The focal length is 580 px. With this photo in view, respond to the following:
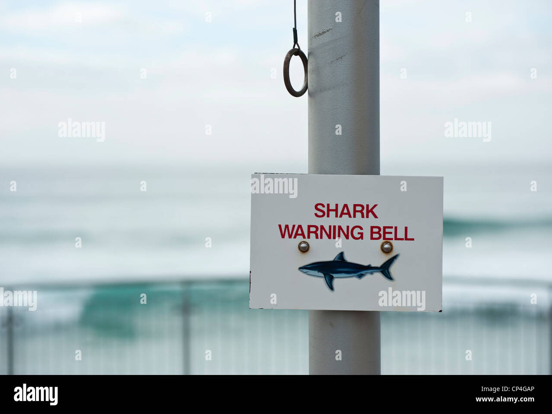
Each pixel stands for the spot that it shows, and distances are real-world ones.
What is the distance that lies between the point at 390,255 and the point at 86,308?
1167 cm

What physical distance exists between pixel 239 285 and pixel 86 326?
144 inches

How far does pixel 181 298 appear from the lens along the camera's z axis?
5122 millimetres

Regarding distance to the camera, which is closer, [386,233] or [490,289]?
[386,233]

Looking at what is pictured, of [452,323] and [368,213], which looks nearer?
[368,213]

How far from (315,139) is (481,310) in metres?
5.24

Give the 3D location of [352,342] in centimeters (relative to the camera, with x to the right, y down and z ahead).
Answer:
(23, 41, 176)

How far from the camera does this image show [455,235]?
19630 mm

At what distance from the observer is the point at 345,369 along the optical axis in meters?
1.75

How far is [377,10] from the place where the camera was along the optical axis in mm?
1789

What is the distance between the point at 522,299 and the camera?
21.1ft

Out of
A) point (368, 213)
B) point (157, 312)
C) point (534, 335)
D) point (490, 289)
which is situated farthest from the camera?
point (157, 312)

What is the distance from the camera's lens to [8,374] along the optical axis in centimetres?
489

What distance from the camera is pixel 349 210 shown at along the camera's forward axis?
5.69 ft

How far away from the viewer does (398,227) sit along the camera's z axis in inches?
68.8

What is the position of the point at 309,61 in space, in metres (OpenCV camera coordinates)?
(0.10, -0.45, 1.80)

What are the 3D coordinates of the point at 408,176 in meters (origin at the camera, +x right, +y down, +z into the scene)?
(0.40, -0.09, 1.74)

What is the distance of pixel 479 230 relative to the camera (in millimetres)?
19632

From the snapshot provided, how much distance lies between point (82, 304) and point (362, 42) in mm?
12024

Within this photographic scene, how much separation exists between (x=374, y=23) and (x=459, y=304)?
15.6 ft

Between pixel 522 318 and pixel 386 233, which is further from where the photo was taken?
pixel 522 318

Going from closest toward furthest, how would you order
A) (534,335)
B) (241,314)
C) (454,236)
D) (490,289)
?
(534,335) < (490,289) < (241,314) < (454,236)

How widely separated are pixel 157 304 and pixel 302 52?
1487 centimetres
